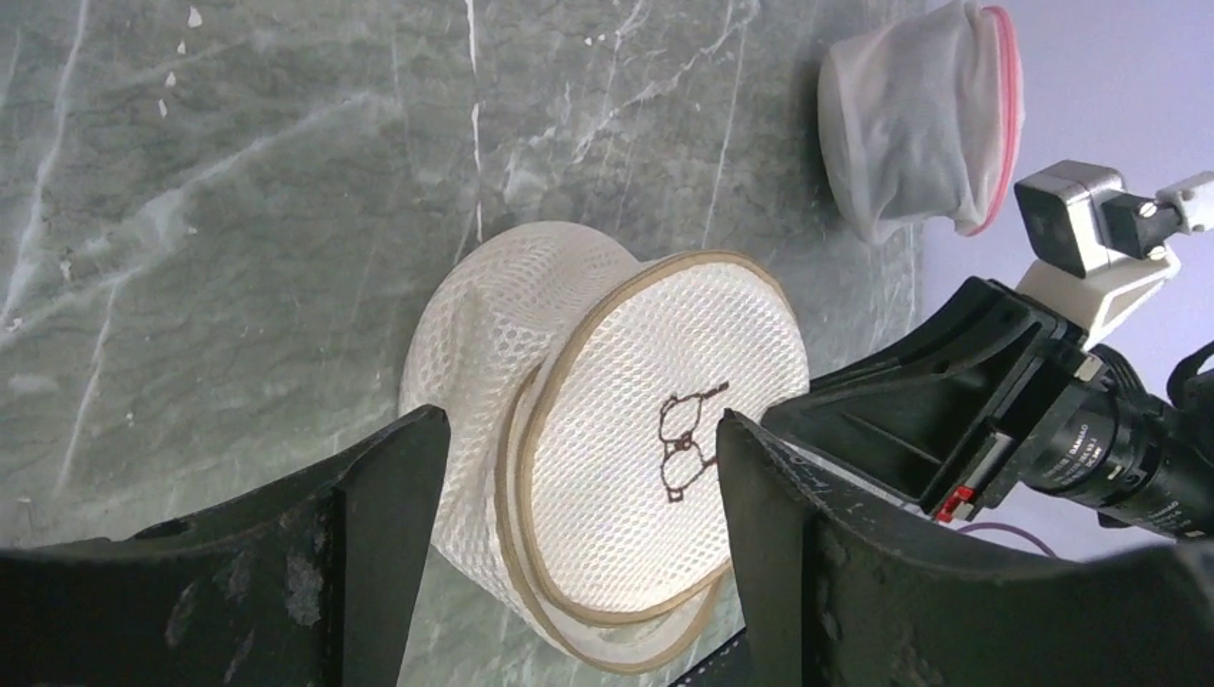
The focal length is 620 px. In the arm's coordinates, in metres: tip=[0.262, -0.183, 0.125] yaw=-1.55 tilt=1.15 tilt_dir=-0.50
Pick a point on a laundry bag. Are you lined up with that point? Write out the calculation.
Laundry bag: at (587, 351)
Where the gripper would land, going straight down: (359, 398)
Gap right in the image ≈ 0.049 m
Gap up in the image ≈ 0.018 m
Image right, in the arm's axes = (cos(yaw), sin(yaw)) = (cos(-1.55), sin(-1.55)) = (0.021, -1.000)
Image up, in the arm's axes = (-sin(yaw), cos(yaw)) = (1.000, 0.021)
Move = gap right · image right + gap up · image up = 0.049 · (0.021, -1.000) + 0.018 · (1.000, 0.021) = (0.019, -0.049) m
Target = tip + move = (0.262, -0.183) + (0.019, -0.049) = (0.281, -0.232) m
Distance to move = √(0.019² + (-0.049)²) = 0.053 m
Lined up (within 0.02 m)? 0.053 ≥ 0.02, so no
